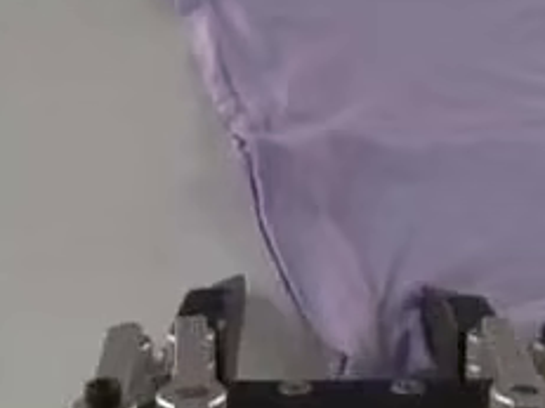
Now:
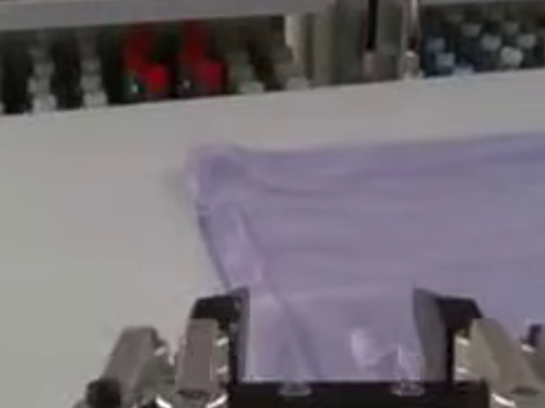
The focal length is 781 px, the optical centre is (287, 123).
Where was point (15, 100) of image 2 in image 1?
out of view
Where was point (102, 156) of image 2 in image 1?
out of view
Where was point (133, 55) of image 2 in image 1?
out of view
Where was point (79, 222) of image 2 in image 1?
out of view
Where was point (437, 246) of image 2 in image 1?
[339, 16]
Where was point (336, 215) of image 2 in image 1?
out of view
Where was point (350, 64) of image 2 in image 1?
out of view
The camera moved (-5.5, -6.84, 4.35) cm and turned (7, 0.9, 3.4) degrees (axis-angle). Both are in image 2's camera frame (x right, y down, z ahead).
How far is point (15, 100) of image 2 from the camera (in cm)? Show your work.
In image 1: out of view, so can't triangulate
Estimated depth: about 111.2 cm
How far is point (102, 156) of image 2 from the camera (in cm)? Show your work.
In image 1: out of view, so can't triangulate
Estimated depth: about 45.7 cm
